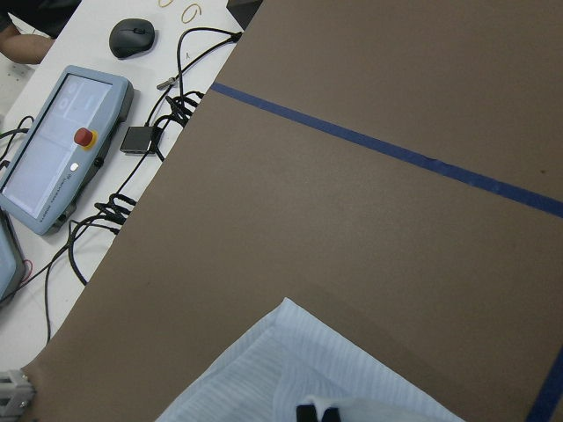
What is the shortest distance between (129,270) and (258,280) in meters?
0.157

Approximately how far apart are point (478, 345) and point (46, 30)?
1.401 meters

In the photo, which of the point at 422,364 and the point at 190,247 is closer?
the point at 422,364

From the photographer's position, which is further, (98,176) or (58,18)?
(58,18)

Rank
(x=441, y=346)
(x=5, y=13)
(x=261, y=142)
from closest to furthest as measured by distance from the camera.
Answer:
(x=441, y=346)
(x=261, y=142)
(x=5, y=13)

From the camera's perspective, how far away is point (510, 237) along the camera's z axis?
0.891 feet

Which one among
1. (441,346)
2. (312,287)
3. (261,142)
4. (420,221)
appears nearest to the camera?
(441,346)

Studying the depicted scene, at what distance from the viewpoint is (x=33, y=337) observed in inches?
24.12

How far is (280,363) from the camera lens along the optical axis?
309 mm

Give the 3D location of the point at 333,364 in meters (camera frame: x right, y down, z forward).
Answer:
(0.036, 0.108, 0.284)

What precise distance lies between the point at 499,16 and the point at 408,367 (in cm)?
28.7

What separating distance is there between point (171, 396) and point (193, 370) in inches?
1.17

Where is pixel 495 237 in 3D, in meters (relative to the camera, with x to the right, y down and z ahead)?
(0.145, 0.019, 0.276)

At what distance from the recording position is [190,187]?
426 mm

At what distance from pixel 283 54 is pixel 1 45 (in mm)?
1148

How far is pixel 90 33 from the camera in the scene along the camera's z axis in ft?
2.882

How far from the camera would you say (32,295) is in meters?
0.648

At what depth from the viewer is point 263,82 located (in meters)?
0.431

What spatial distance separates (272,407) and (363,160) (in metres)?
0.208

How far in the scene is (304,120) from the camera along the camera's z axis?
0.388m

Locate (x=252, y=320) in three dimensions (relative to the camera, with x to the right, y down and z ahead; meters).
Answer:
(-0.025, 0.092, 0.338)

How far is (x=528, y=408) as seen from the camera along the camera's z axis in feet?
0.772

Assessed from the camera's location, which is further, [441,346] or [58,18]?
[58,18]
